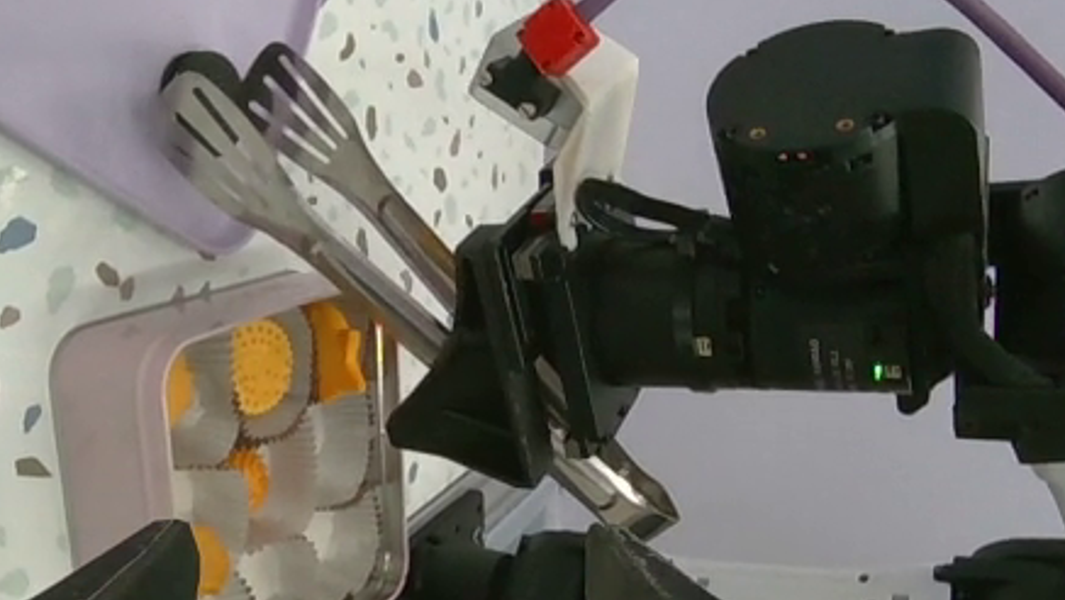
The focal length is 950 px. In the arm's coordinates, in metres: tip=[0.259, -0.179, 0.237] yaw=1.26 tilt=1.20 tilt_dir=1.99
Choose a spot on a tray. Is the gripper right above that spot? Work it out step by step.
Tray: at (62, 6)
Spot straight below the gripper: left of the picture
Gap right in the picture ≈ 0.144 m
Gap up in the picture ≈ 0.127 m
Picture right, in the arm's axes = (cos(yaw), sin(yaw)) = (cos(1.26), sin(1.26)) = (0.306, 0.952)
Picture up, in the arm's axes = (-sin(yaw), cos(yaw)) = (-0.952, 0.306)
Move = gap right · picture right + gap up · picture up = 0.144 · (0.306, 0.952) + 0.127 · (-0.952, 0.306) = (-0.077, 0.176) m
New position = tip + move = (0.259, -0.179) + (-0.077, 0.176) = (0.182, -0.003) m
Length of the move = √((-0.077)² + 0.176²) = 0.192 m
Lined up (within 0.02 m)? 0.192 ≥ 0.02, so no
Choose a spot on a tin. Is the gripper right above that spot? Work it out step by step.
Tin: at (86, 374)
Spot straight below the gripper: left of the picture
Gap right in the picture ≈ 0.136 m
Gap up in the picture ≈ -0.011 m
Picture right, in the arm's axes = (cos(yaw), sin(yaw)) = (cos(1.26), sin(1.26)) = (0.306, 0.952)
Picture up, in the arm's axes = (-sin(yaw), cos(yaw)) = (-0.952, 0.306)
Move = gap right · picture right + gap up · picture up = 0.136 · (0.306, 0.952) + (-0.011) · (-0.952, 0.306) = (0.052, 0.126) m
New position = tip + move = (0.259, -0.179) + (0.052, 0.126) = (0.311, -0.053) m
Length of the move = √(0.052² + 0.126²) = 0.136 m
Lined up (within 0.02 m)? 0.136 ≥ 0.02, so no
